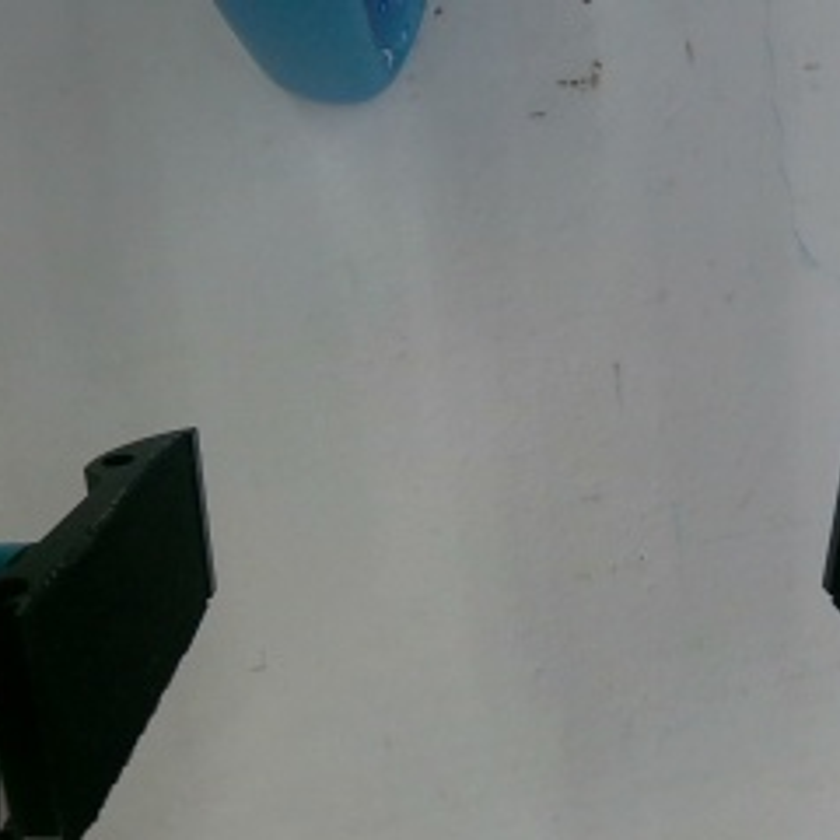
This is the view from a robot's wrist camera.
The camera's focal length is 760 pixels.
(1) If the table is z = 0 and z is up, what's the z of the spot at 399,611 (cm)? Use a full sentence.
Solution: Measured up from the table, the spot at 399,611 is at 0.0 cm.
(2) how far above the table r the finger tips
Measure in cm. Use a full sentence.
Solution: The tool tip's height over the table is 14.1 cm.
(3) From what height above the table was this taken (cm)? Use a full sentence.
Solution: The lens's height over the table is 25.1 cm.
